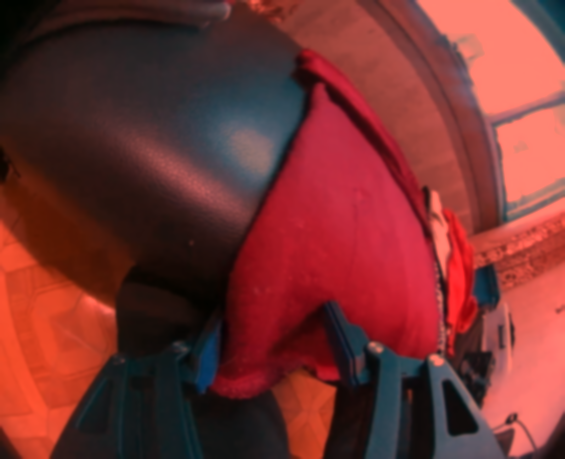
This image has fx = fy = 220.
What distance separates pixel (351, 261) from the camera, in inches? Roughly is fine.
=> 5
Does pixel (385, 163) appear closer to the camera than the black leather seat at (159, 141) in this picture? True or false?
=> false
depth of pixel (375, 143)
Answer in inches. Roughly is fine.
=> 11
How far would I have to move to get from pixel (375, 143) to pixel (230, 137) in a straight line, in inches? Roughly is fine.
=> 10
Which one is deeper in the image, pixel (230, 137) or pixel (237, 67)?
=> pixel (237, 67)
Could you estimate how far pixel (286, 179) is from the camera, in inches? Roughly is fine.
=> 5
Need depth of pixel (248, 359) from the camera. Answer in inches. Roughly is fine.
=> 4
